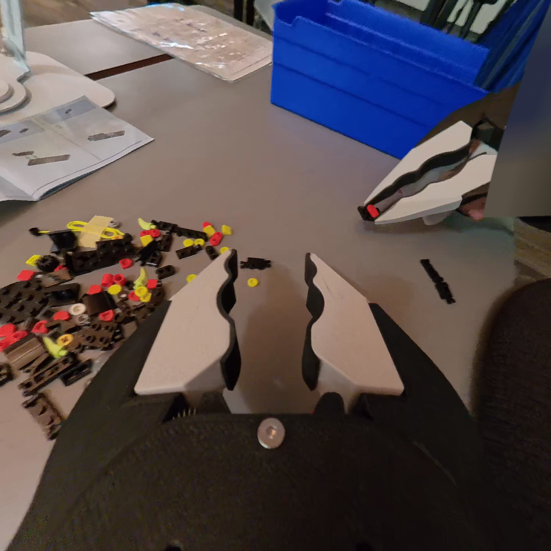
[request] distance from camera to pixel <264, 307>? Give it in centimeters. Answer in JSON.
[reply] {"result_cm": 19.2}
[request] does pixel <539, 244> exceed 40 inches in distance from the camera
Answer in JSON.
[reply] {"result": true}
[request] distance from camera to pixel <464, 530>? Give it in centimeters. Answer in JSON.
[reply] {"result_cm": 3.8}
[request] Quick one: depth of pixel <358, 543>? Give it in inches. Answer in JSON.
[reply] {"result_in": 1.5}
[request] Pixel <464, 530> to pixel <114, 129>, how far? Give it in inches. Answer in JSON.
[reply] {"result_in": 14.9}
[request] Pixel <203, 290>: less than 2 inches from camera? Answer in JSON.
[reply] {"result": false}
